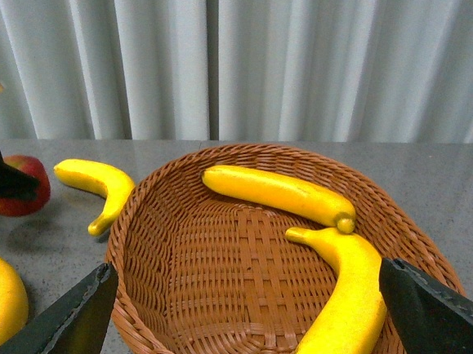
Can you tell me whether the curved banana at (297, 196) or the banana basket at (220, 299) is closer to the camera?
The banana basket

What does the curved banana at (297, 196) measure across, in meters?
Around 0.039 m

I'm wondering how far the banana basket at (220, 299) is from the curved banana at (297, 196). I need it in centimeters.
Around 14.9 cm

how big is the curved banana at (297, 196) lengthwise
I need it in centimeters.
Around 17.7 cm

